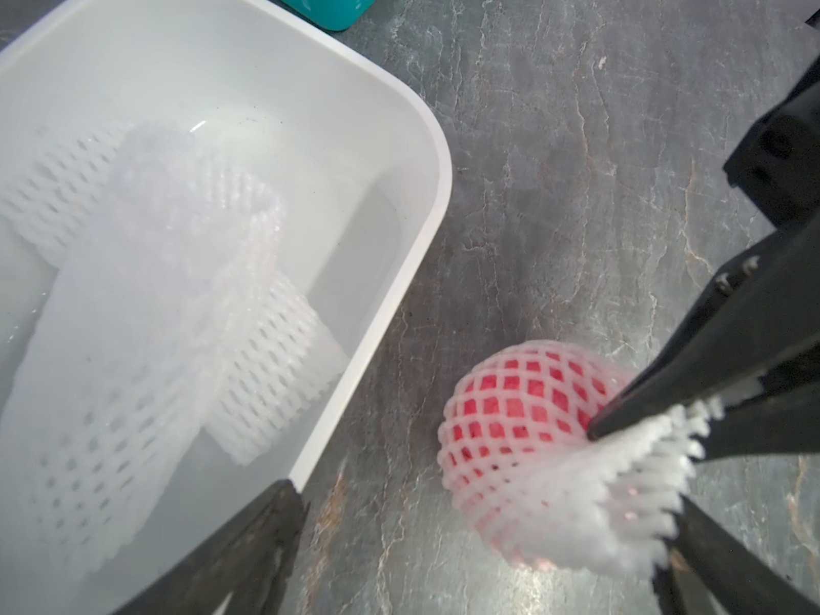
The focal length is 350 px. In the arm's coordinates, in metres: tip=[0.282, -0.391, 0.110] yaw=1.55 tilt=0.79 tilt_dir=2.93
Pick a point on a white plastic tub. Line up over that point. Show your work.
White plastic tub: pixel (228, 67)
Spot straight below the gripper: (429, 460)
Offset right in the picture: about -0.111 m
Offset up in the picture: about 0.179 m
Picture right, in the arm's axes = (cos(yaw), sin(yaw)) = (cos(1.55), sin(1.55)) = (0.021, 1.000)
Picture up, in the arm's axes = (-sin(yaw), cos(yaw)) = (-1.000, 0.021)
Move = offset right * picture right + offset up * picture up = -0.111 * (0.021, 1.000) + 0.179 * (-1.000, 0.021) = (-0.181, -0.107) m
New position = tip + move = (0.282, -0.391) + (-0.181, -0.107) = (0.101, -0.498) m
Distance to move = sqrt((-0.181)^2 + (-0.107)^2) = 0.210 m
Lined up before moving (within 0.02 m)? 0.210 >= 0.02, so no
